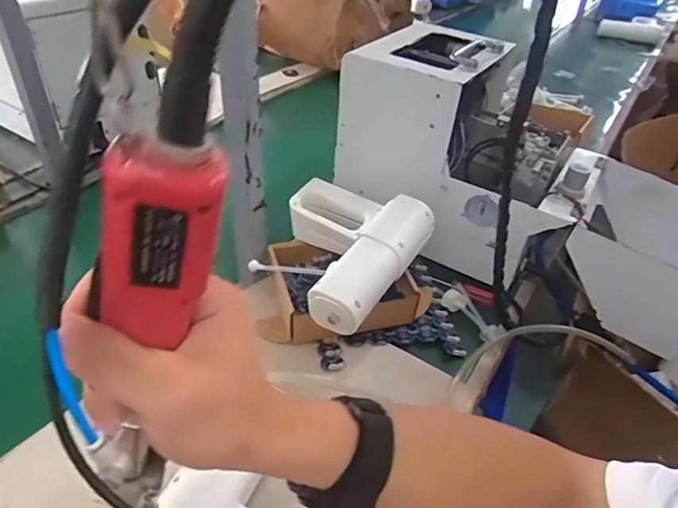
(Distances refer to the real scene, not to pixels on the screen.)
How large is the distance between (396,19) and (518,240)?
1105 mm

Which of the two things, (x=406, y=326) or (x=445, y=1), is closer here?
(x=406, y=326)

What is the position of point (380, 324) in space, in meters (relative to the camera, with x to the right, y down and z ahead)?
(0.053, 0.089, 0.631)

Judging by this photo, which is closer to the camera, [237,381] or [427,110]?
[237,381]

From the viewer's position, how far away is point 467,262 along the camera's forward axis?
0.726m

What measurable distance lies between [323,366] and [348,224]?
197 mm

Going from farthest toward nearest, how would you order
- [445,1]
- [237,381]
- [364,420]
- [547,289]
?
[445,1], [547,289], [364,420], [237,381]

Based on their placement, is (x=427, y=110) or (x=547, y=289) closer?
(x=427, y=110)

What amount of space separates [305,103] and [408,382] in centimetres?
104.9

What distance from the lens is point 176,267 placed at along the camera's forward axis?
18.2 centimetres

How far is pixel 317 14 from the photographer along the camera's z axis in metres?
1.271

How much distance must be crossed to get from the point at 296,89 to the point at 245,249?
86.3 cm

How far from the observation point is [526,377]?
1.349 meters

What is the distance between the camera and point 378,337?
629 mm

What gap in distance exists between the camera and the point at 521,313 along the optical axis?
2.322ft

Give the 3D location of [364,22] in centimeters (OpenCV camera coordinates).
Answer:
(7.0, -62.6, 134.4)

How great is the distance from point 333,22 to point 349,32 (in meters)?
0.050

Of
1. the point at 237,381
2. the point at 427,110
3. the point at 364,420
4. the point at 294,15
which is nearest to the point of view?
the point at 237,381

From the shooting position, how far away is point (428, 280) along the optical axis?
0.723 m

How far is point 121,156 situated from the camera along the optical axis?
15.8 cm

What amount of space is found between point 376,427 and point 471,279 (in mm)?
490

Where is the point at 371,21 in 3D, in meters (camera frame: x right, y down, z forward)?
(0.091, -0.641, 1.366)

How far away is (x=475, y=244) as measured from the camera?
70.8 cm
